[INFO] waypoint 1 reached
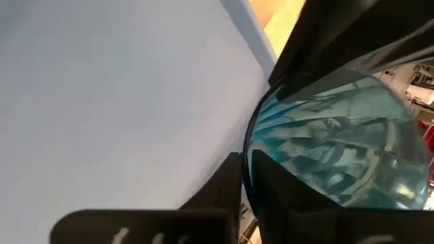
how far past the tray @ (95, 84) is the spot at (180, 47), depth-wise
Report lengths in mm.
40 millimetres, approximately.
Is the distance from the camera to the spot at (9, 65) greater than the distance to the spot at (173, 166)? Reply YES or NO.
NO
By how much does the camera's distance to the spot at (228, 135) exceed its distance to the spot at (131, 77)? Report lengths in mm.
My estimate is 156 millimetres.
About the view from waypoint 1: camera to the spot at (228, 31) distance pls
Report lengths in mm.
290 millimetres or so.
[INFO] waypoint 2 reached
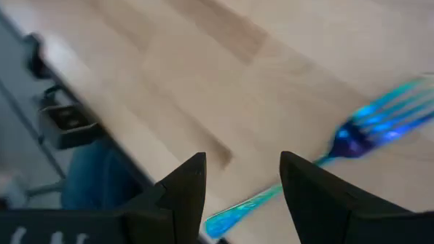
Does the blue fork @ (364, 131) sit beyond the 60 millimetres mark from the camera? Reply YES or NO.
YES
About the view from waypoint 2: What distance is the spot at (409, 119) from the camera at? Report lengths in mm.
Somewhere near 135 millimetres.
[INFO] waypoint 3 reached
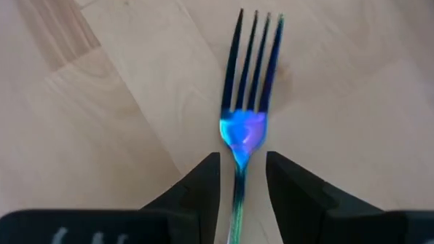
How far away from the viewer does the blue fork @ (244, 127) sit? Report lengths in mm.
Somewhere near 119 millimetres.
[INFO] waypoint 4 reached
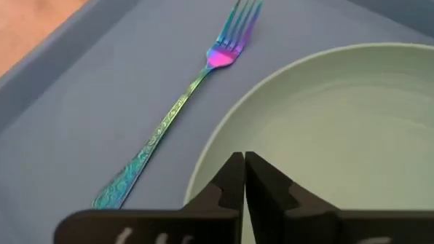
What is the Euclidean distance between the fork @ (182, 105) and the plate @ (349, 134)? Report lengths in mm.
Roughly 127 millimetres in a straight line.
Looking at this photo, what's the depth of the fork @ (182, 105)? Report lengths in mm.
Approximately 187 millimetres.
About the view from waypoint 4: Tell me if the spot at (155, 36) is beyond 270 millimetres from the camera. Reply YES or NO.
NO
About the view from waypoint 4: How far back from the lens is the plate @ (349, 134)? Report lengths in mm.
167 millimetres from the camera.
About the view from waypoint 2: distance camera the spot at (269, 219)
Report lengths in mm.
Depth: 197 millimetres.
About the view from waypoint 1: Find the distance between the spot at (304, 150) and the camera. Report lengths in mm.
It's 136 millimetres away.
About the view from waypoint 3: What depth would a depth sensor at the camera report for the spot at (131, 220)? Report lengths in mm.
Maybe 35 millimetres.
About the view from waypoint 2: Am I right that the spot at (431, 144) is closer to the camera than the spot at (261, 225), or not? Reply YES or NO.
YES
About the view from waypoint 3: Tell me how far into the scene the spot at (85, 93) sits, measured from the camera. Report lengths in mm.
That's 120 millimetres.
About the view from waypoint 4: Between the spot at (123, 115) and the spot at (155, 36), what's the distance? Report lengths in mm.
Close to 81 millimetres.
